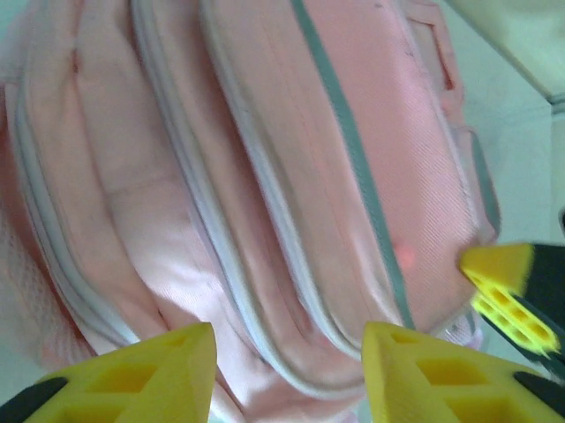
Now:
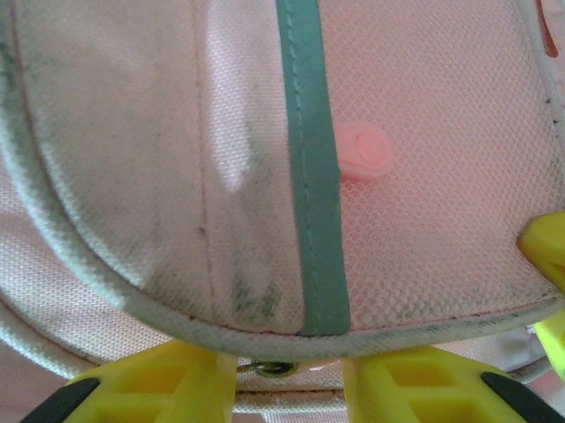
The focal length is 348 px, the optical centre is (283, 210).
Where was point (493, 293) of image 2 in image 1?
[453, 298]
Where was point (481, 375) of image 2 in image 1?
on the gripper
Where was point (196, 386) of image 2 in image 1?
on the gripper
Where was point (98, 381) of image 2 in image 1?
on the gripper
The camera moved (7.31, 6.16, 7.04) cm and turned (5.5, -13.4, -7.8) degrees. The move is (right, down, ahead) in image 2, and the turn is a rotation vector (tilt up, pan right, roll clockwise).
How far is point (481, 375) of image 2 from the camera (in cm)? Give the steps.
In image 1: it moves with the camera, so can't triangulate
Estimated depth ≈ 6.3 cm
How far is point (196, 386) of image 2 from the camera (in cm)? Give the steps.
In image 1: it moves with the camera, so can't triangulate
Estimated depth ≈ 6.2 cm
